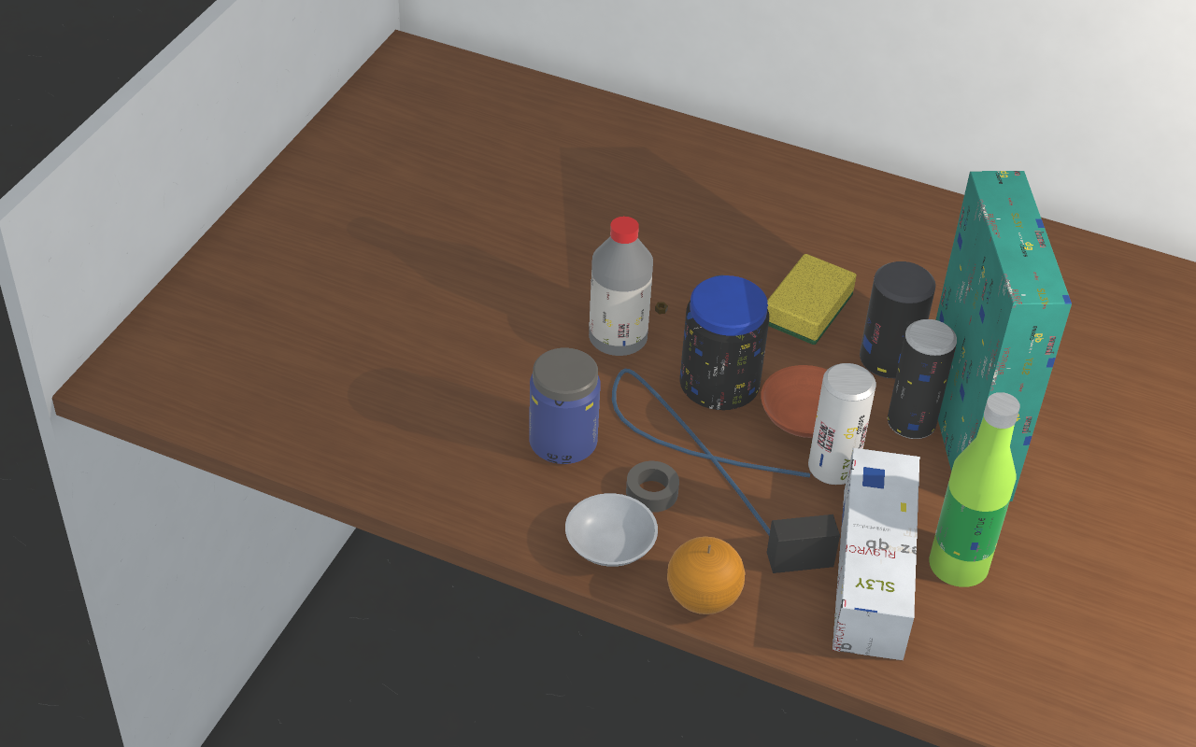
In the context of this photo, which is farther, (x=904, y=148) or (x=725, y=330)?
(x=904, y=148)

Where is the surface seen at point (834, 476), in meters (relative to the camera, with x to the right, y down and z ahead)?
(0.246, 0.107, 1.869)

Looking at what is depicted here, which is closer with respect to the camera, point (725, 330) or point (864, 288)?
point (725, 330)

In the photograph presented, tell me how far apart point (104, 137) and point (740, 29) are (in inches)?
31.52

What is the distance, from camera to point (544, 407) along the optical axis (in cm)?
183.2

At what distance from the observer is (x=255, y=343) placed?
2003mm

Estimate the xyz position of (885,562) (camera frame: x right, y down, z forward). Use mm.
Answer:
(275, 181, 1724)

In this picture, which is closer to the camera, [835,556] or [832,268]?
[835,556]

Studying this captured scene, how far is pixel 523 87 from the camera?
2359 millimetres

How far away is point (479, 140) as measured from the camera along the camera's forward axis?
227.6cm

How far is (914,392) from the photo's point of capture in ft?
6.176

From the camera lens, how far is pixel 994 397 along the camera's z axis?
165.7 cm

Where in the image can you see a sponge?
(810, 298)

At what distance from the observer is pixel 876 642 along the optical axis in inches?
67.44

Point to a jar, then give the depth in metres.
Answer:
(564,405), 1.824 metres

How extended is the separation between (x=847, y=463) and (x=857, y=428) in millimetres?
52

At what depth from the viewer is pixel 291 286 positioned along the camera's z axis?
81.54 inches

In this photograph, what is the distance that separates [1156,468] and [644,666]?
1.013 metres

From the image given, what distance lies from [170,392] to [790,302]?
2.268 ft
